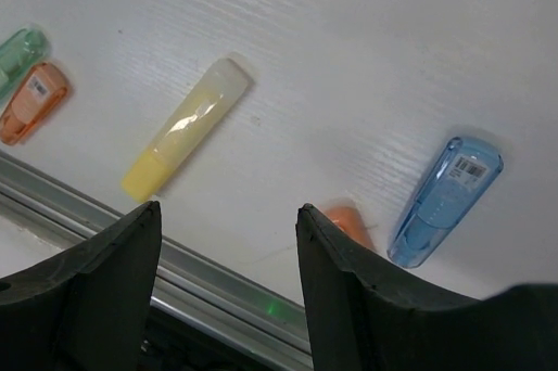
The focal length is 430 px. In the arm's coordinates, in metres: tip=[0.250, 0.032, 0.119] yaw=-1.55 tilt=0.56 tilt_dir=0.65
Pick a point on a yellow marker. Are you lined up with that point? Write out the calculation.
Yellow marker: pixel (226, 81)
Spot straight below the gripper: (301, 117)
Error right in the image: about -0.043 m
Error up in the image: about 0.019 m
Image right, in the arm's axes = (cos(yaw), sin(yaw)) = (cos(-1.55), sin(-1.55)) = (0.021, -1.000)
Image up, in the arm's axes = (-sin(yaw), cos(yaw)) = (1.000, 0.021)
Move = error right * image right + error up * image up = -0.043 * (0.021, -1.000) + 0.019 * (1.000, 0.021) = (0.018, 0.043) m
New position = tip + move = (0.250, 0.032) + (0.018, 0.043) = (0.268, 0.075) m
Distance to move = sqrt(0.018^2 + 0.043^2) = 0.047 m
Lined up (within 0.02 m)? 0.047 >= 0.02, so no
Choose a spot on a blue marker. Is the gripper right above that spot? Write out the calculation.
Blue marker: pixel (469, 163)
Spot straight below the gripper: (301, 117)
Error right in the image: about 0.087 m
Error up in the image: about -0.008 m
Image right, in the arm's axes = (cos(yaw), sin(yaw)) = (cos(-1.55), sin(-1.55)) = (0.021, -1.000)
Image up, in the arm's axes = (-sin(yaw), cos(yaw)) = (1.000, 0.021)
Move = error right * image right + error up * image up = 0.087 * (0.021, -1.000) + (-0.008) * (1.000, 0.021) = (-0.006, -0.087) m
New position = tip + move = (0.250, 0.032) + (-0.006, -0.087) = (0.244, -0.055) m
Distance to move = sqrt((-0.006)^2 + (-0.087)^2) = 0.087 m
Lined up (within 0.02 m)? 0.087 >= 0.02, so no
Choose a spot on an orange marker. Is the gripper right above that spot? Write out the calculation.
Orange marker: pixel (45, 87)
Spot straight below the gripper: (301, 117)
Error right in the image: about -0.172 m
Error up in the image: about 0.005 m
Image right, in the arm's axes = (cos(yaw), sin(yaw)) = (cos(-1.55), sin(-1.55)) = (0.021, -1.000)
Image up, in the arm's axes = (-sin(yaw), cos(yaw)) = (1.000, 0.021)
Move = error right * image right + error up * image up = -0.172 * (0.021, -1.000) + 0.005 * (1.000, 0.021) = (0.001, 0.172) m
New position = tip + move = (0.250, 0.032) + (0.001, 0.172) = (0.251, 0.204) m
Distance to move = sqrt(0.001^2 + 0.172^2) = 0.172 m
Lined up (within 0.02 m)? 0.172 >= 0.02, so no
